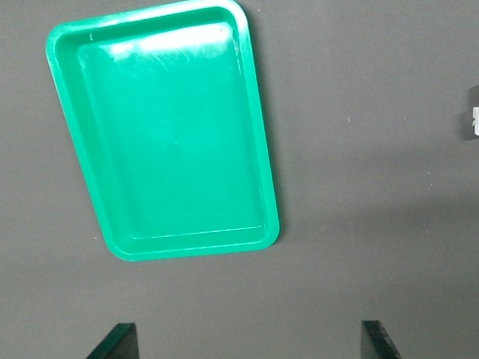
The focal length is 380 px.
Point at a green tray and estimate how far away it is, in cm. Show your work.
Position in the image: (157, 82)
Edges: (141, 9), (186, 255)
Size in the image = √((186 - 141)² + (255 - 9)²) = 250 px
Real size ≈ 33.4 cm
Depth = focal length × real size / size in the image = 380 × 33.4 / 250 = 50.8 cm
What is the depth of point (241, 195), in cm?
55.4
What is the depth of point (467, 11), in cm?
44.9
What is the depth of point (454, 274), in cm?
56.5
